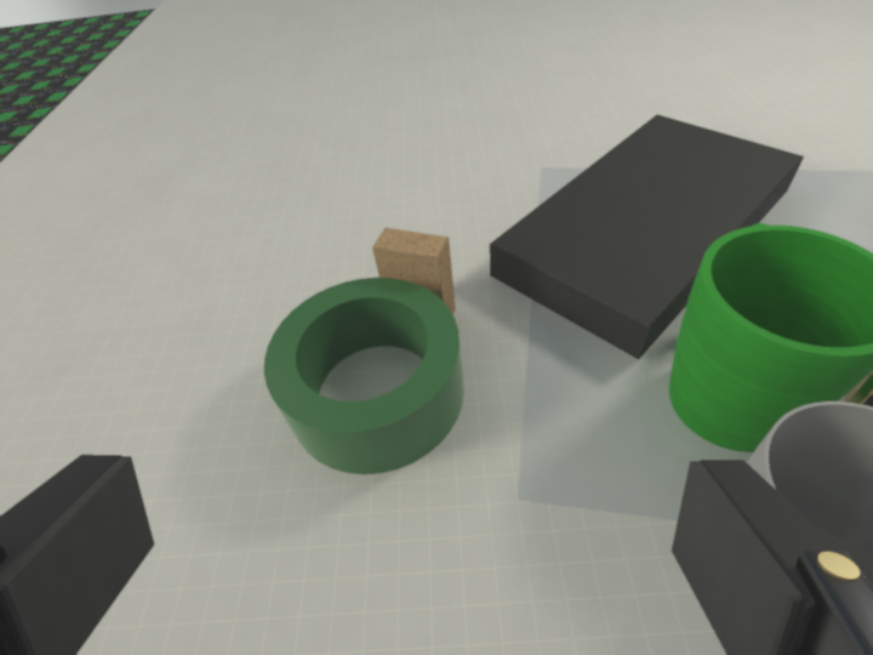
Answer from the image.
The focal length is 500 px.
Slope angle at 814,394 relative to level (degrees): 87
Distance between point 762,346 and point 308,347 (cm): 23
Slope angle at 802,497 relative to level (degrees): 77
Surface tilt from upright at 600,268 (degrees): 90
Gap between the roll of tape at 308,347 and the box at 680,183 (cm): 7
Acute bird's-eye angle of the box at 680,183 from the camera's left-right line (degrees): 45
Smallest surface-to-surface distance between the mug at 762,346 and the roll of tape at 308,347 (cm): 12
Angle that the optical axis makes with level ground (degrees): 48
